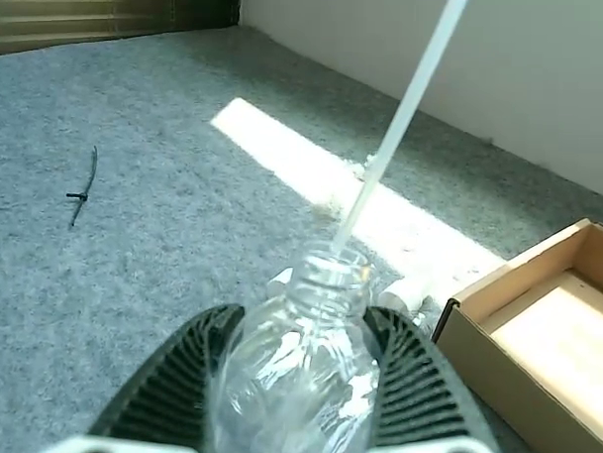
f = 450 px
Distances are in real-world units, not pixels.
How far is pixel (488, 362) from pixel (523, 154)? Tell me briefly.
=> About 12.1 inches.
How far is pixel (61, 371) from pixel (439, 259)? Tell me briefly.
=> About 9.5 inches.
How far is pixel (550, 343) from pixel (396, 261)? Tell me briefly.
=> About 4.2 inches.
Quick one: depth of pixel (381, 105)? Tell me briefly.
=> 20.8 inches or so.
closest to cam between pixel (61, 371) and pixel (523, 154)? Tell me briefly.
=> The closer one is pixel (61, 371).
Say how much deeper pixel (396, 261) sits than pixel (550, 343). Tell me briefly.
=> About 1.9 inches further away.
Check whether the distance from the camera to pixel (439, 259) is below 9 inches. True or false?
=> False.
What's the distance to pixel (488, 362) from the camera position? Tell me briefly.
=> I'd say 8.7 inches.
